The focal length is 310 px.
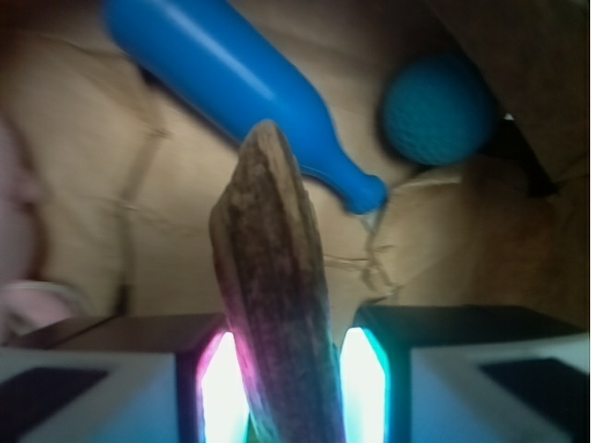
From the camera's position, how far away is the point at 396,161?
138mm

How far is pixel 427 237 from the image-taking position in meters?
0.145

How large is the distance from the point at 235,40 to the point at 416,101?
2.65 inches

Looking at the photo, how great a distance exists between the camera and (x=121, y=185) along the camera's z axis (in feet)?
0.383

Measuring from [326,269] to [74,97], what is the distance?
0.407ft

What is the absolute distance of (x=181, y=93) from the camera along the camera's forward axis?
0.331ft

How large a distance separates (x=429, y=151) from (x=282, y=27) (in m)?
0.075

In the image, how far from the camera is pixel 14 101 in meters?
0.103

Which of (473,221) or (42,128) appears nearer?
(42,128)

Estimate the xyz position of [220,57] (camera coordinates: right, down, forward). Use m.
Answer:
(-0.018, -0.051, 0.090)

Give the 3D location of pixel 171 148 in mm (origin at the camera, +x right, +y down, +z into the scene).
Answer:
(-43, -31, 119)

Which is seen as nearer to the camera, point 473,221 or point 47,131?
point 47,131

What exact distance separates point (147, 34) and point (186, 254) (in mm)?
79

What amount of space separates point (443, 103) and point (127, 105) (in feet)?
0.383

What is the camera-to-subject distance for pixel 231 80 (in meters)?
0.093

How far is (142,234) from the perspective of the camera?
12.1cm

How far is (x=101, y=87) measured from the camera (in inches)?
4.31

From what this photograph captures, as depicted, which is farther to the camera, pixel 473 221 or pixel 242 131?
pixel 473 221

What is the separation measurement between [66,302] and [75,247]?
0.021 meters

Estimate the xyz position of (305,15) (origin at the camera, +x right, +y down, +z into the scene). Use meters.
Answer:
(0.009, -0.082, 0.114)

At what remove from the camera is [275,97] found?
3.79 inches
